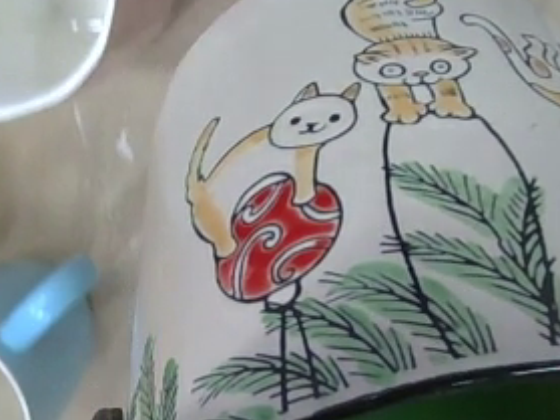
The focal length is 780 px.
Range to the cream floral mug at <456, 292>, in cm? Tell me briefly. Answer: 8.9 cm from the camera.
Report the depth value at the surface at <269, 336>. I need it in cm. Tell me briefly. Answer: Its depth is about 9.3 cm.
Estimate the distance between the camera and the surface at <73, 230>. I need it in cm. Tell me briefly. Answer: 36.4 cm, roughly.
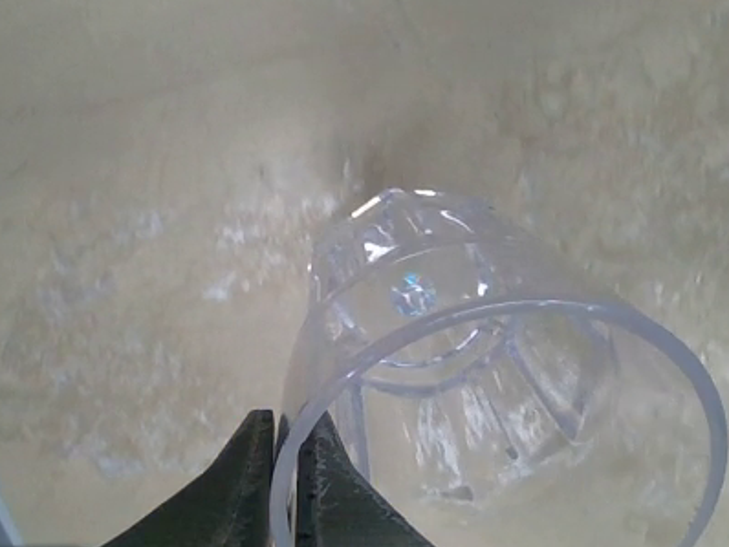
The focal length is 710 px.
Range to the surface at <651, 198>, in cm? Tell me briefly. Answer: 26.3 cm from the camera.
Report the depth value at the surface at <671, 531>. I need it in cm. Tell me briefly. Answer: Its depth is about 29.8 cm.
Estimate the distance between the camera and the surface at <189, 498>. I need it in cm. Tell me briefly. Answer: 9.2 cm, roughly.
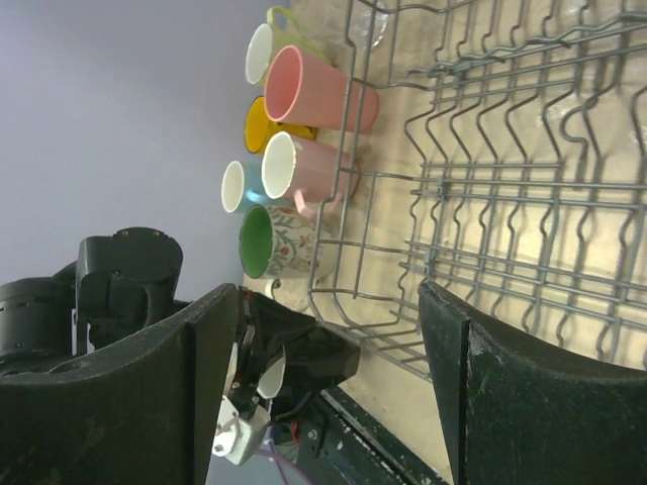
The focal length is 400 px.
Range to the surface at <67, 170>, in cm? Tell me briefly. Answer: 63.5 cm from the camera.
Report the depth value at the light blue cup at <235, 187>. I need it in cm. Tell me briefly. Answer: Its depth is about 65.8 cm.
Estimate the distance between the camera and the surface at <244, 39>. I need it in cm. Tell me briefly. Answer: 73.5 cm, roughly.
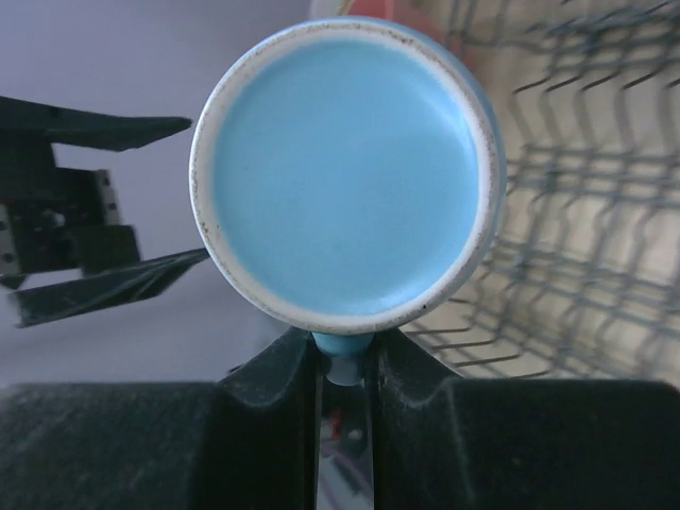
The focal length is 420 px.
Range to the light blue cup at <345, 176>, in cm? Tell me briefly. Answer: 7.8 cm from the camera.
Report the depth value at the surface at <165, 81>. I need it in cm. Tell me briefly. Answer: Its depth is about 61.1 cm.
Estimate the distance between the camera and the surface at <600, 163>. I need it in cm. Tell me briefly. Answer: 33.4 cm, roughly.
